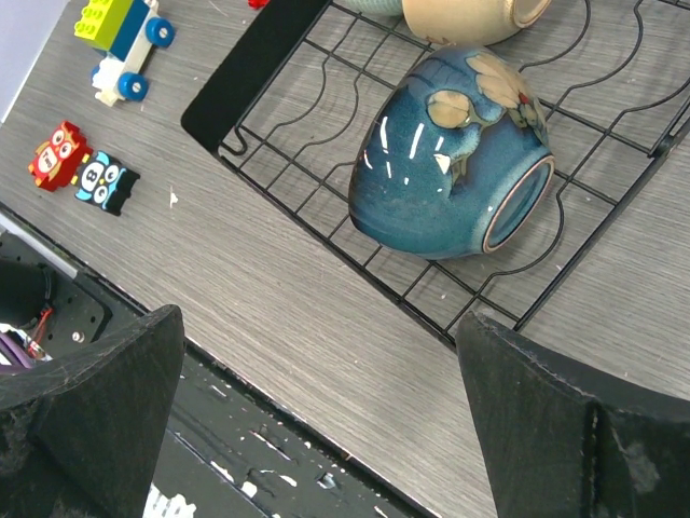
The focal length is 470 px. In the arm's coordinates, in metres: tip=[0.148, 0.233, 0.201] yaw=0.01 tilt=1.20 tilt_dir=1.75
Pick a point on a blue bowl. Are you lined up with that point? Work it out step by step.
Blue bowl: at (453, 169)
Going straight down, the gripper lands at: (435, 363)
Gap right in the image ≈ 0.038 m
Gap up in the image ≈ 0.078 m
Image right, in the arm's axes = (cos(yaw), sin(yaw)) = (cos(0.01), sin(0.01)) = (1.000, 0.010)
Image up, in the arm's axes = (-sin(yaw), cos(yaw)) = (-0.010, 1.000)
Move = gap right · image right + gap up · image up = 0.038 · (1.000, 0.010) + 0.078 · (-0.010, 1.000) = (0.037, 0.078) m
Goal = tip + move = (0.148, 0.233) + (0.037, 0.078) = (0.185, 0.311) m
Distance to move = √(0.037² + 0.078²) = 0.086 m
Lined up (within 0.02 m)? 0.086 ≥ 0.02, so no
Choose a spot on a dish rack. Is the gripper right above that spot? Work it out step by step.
Dish rack: at (628, 64)
Going straight down, the gripper lands at: (435, 363)
Gap right in the image ≈ 0.141 m
Gap up in the image ≈ 0.186 m
Image right, in the arm's axes = (cos(yaw), sin(yaw)) = (cos(0.01), sin(0.01)) = (1.000, 0.010)
Image up, in the arm's axes = (-sin(yaw), cos(yaw)) = (-0.010, 1.000)
Move = gap right · image right + gap up · image up = 0.141 · (1.000, 0.010) + 0.186 · (-0.010, 1.000) = (0.139, 0.187) m
Goal = tip + move = (0.148, 0.233) + (0.139, 0.187) = (0.287, 0.420) m
Distance to move = √(0.139² + 0.187²) = 0.233 m
Lined up (within 0.02 m)? 0.233 ≥ 0.02, so no
